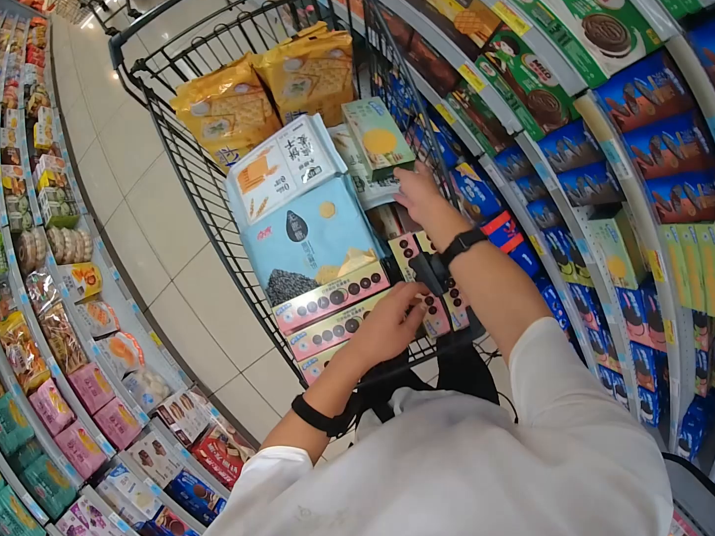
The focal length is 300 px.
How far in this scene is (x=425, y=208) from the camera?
1.470 feet

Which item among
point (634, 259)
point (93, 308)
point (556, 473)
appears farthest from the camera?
point (93, 308)

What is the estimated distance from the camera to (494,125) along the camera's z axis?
77.0 centimetres

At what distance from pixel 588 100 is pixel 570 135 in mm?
135

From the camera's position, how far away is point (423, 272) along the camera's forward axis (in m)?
0.444

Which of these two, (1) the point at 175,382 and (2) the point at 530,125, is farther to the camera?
(1) the point at 175,382

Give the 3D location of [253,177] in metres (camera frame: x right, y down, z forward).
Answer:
(-0.219, -0.193, 0.598)

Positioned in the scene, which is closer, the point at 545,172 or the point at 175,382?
the point at 545,172

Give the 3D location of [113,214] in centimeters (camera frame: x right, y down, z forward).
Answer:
(-143.0, -33.5, 133.2)

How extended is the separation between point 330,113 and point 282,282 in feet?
1.334

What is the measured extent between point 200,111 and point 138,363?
4.664 feet

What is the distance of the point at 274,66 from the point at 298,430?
1.958 feet

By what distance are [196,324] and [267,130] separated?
1219 millimetres

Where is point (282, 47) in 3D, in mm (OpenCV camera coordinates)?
(-141, -417, 448)

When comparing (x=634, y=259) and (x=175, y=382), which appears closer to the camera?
(x=634, y=259)

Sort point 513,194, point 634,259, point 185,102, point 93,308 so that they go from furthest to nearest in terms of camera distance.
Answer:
point 93,308 → point 513,194 → point 634,259 → point 185,102

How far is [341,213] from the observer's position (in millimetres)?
561

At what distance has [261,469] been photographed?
0.987 ft

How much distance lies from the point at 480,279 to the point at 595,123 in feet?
1.292

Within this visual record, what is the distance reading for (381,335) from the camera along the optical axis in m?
0.399

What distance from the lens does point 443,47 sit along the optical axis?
1.989 feet

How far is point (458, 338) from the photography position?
0.577 meters

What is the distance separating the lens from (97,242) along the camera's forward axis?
4.129 ft
